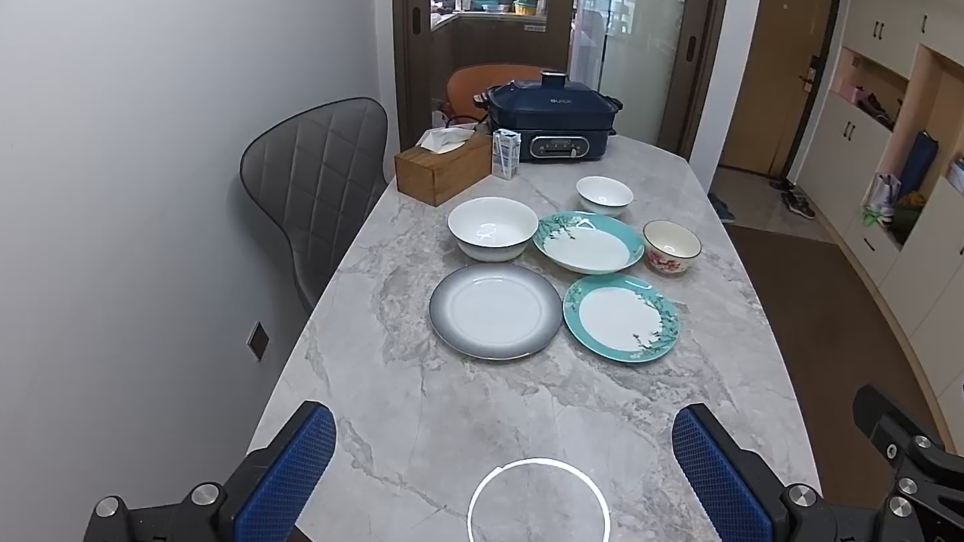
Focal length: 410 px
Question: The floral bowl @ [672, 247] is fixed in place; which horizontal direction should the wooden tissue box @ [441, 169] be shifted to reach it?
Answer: right

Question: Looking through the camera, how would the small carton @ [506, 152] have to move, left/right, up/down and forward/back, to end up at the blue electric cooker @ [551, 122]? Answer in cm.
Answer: right: 10.6 cm, then up: 9.0 cm, then forward: 3.0 cm

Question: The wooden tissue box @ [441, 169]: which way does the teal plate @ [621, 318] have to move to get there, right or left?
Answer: left

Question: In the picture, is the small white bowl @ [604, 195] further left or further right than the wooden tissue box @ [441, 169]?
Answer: right

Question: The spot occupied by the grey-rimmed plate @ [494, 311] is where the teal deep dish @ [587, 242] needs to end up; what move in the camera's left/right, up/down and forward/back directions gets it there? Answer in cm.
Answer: left: 17.3 cm, then down: 12.6 cm, then back: 14.2 cm

